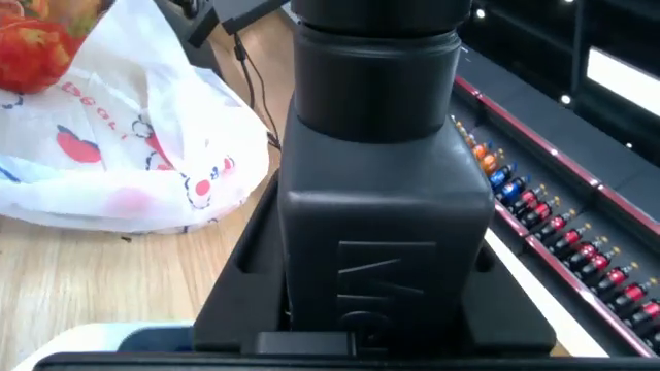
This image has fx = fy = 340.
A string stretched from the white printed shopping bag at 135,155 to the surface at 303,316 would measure 23 centimeters.
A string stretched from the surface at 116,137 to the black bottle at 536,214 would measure 209 centimeters.
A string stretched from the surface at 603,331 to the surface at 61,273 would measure 199 centimeters.
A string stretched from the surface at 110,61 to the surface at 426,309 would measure 34 centimeters.
